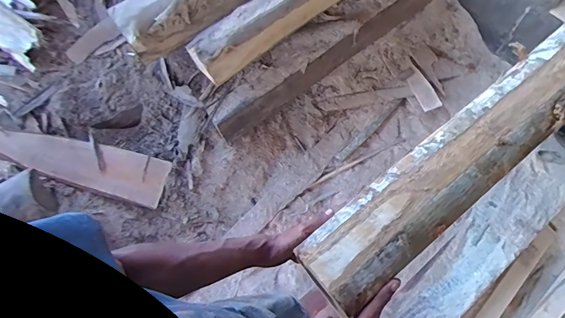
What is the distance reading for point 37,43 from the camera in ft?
4.65

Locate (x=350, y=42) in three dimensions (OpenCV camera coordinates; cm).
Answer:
(27.6, -47.2, 149.7)

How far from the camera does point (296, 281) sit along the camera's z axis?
146.5cm

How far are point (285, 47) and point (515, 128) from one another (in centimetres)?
97.4

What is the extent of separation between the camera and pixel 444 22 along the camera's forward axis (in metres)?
1.72

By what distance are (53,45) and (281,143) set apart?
963 millimetres

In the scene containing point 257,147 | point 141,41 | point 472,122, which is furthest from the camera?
point 257,147

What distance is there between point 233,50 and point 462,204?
0.93m

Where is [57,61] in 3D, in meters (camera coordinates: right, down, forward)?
(-0.869, -0.380, 1.505)

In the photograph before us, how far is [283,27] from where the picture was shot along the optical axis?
132.0 cm

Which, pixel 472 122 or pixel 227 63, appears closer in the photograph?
pixel 472 122

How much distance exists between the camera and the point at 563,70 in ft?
2.13

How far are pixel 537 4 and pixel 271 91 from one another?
3.541 feet

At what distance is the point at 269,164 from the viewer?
1614 millimetres

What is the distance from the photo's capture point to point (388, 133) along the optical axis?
1.65 meters

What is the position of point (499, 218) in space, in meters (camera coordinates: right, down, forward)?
(0.861, 0.233, 1.474)

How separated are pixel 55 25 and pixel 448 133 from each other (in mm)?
1517

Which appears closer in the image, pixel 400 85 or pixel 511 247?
pixel 511 247

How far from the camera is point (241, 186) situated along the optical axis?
5.127 ft

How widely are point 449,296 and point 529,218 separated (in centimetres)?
45.9

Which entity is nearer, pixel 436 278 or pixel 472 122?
pixel 472 122

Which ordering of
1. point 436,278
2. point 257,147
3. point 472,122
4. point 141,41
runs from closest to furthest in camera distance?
point 472,122, point 141,41, point 436,278, point 257,147

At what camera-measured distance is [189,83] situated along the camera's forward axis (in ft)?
4.89
